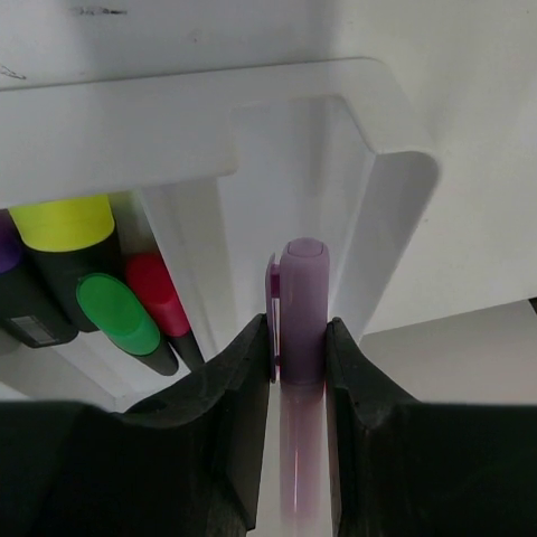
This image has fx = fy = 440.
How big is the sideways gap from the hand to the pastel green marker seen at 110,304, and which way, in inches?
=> 2.5 inches to the left.
